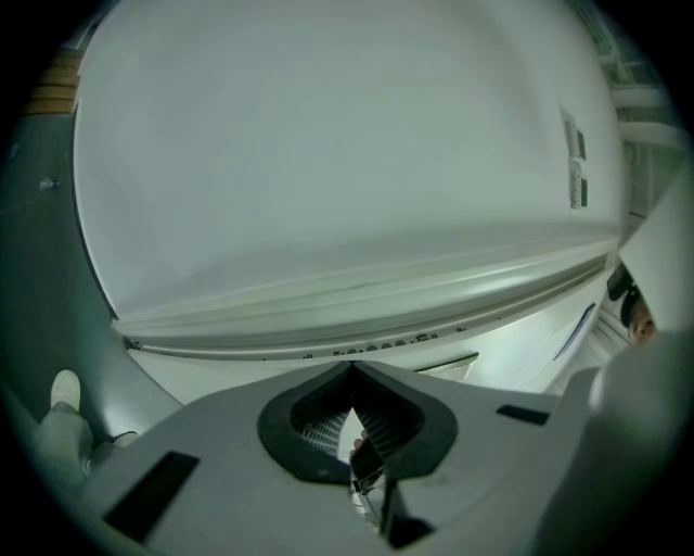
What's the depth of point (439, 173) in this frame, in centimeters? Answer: Around 18.1 cm
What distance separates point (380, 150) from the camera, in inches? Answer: Around 6.7 in
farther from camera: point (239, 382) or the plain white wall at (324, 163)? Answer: Point (239, 382)
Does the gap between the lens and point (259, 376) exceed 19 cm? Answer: Yes
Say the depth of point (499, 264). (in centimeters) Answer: Around 21.5 cm
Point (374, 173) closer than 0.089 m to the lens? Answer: No
